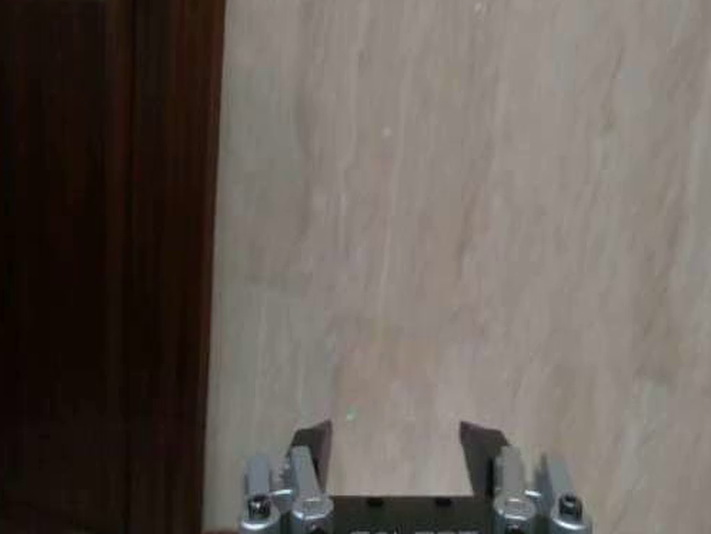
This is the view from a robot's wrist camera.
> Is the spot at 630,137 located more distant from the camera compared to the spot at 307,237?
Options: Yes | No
No
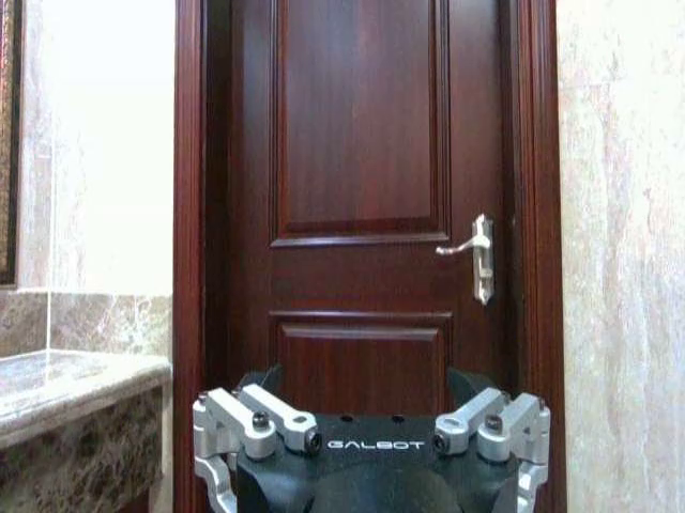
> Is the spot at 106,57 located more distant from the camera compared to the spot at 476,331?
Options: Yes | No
Yes
